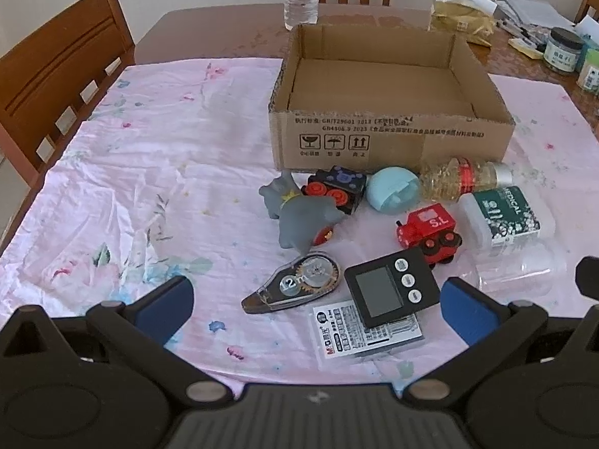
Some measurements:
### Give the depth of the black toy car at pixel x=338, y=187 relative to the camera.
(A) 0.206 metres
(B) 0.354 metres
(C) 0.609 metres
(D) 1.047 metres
(B) 0.354 metres

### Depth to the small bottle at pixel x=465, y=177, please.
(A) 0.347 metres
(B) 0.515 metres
(A) 0.347 metres

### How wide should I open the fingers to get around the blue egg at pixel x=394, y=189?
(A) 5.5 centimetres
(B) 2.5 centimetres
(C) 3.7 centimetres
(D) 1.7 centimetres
(A) 5.5 centimetres

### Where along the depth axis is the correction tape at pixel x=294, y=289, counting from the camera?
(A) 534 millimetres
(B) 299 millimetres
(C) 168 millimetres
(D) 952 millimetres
(B) 299 millimetres

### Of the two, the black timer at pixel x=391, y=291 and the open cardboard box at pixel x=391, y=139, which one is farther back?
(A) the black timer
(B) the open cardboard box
(B) the open cardboard box

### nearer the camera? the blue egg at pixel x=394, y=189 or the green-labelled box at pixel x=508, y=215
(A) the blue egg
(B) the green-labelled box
(B) the green-labelled box

